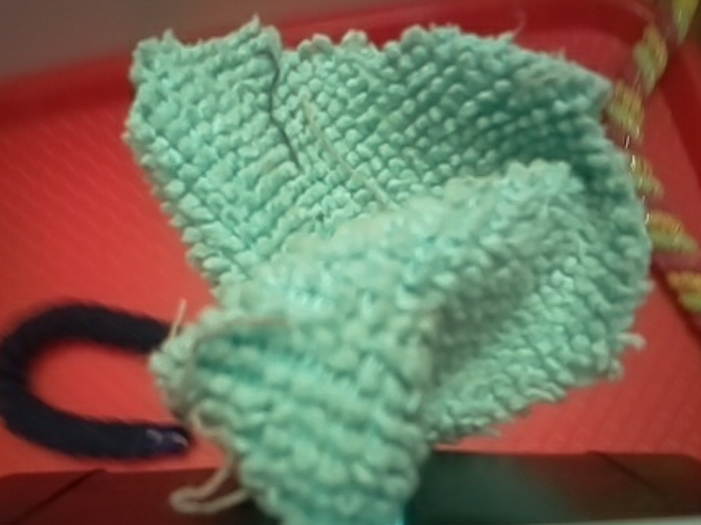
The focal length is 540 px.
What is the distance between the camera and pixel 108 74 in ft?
0.862

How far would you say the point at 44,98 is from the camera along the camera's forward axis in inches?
10.27

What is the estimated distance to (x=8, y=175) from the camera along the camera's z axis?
0.834 feet

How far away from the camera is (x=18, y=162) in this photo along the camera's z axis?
25.6 cm

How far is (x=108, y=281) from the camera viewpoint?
0.779 ft

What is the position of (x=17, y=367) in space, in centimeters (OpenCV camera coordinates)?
(-14.5, 4.5, 22.0)

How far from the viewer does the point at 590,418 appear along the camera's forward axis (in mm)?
221

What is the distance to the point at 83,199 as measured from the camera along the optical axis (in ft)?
0.819

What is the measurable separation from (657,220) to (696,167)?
0.040 meters

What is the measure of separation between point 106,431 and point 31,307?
0.070 meters

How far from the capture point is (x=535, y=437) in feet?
0.717

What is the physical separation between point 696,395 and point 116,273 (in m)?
0.260

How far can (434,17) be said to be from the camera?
10.76 inches

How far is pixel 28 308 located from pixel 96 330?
39 millimetres

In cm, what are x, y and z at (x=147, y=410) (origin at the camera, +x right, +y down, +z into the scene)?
(-8.7, 6.3, 22.1)

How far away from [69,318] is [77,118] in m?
0.105

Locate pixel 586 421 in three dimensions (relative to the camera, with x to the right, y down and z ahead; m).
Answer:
(0.099, 0.066, 0.221)

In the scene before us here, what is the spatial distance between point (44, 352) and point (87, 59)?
14.7 centimetres
